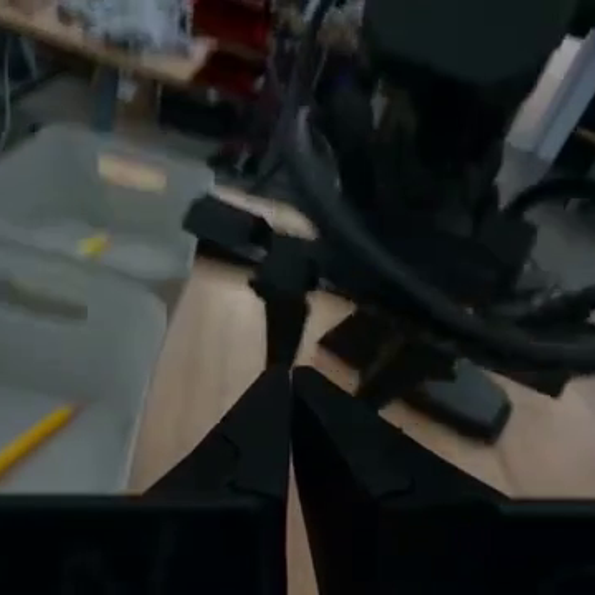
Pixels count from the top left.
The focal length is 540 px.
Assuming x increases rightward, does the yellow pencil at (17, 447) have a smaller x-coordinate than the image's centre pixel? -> yes
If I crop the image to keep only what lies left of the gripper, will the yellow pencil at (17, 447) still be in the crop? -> yes
